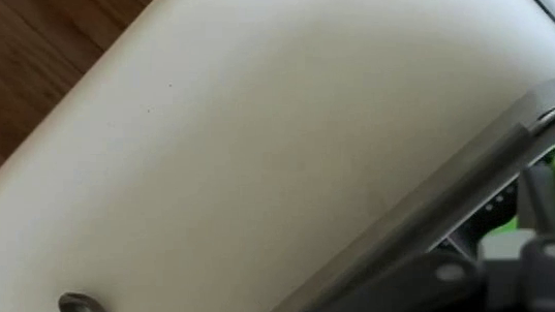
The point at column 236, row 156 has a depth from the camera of 51.3 centimetres.
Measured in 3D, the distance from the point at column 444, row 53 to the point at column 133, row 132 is 20.9 centimetres.
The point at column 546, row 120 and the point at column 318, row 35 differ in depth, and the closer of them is the point at column 546, row 120.
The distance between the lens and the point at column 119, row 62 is 51.3 centimetres.
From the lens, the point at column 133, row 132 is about 52.2 centimetres away.
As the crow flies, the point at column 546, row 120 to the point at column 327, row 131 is 17.9 centimetres.
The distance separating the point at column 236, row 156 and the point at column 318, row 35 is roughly 9.8 centimetres.
